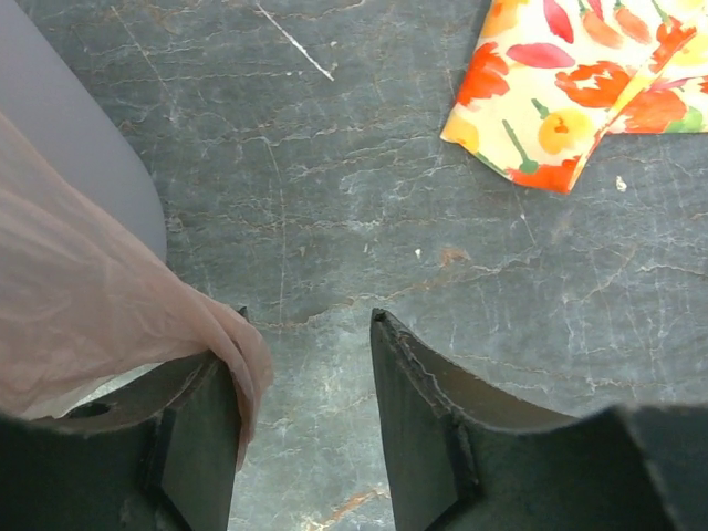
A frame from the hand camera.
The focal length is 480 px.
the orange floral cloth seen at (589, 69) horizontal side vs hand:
right
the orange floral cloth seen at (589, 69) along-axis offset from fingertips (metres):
0.172
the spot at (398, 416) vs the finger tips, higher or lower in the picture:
lower
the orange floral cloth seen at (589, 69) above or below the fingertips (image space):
above
